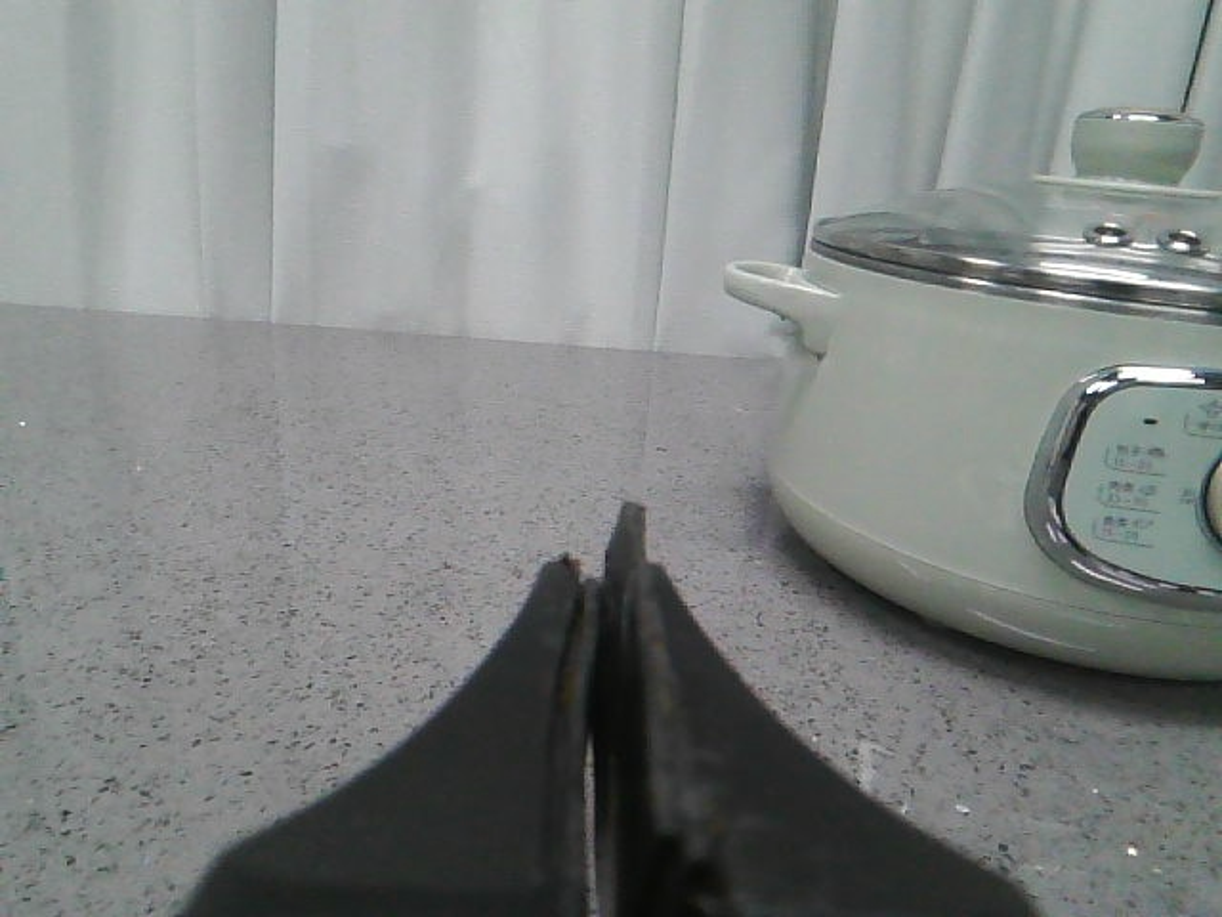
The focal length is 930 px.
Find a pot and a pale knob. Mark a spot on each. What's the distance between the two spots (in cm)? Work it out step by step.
Pot: at (991, 478), depth ≈ 31.0 cm
Pale knob: at (1138, 144), depth ≈ 36.0 cm
Gap across the image ≈ 14.5 cm
Depth gap = 36.0 − 31.0 = 5.0 cm
Straight-line distance = √(gap across the image² + depth gap²) = √(14.5² + 5.0²) = 15.3 cm
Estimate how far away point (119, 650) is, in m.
0.302
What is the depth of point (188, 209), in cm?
73.9
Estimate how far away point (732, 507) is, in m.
0.464
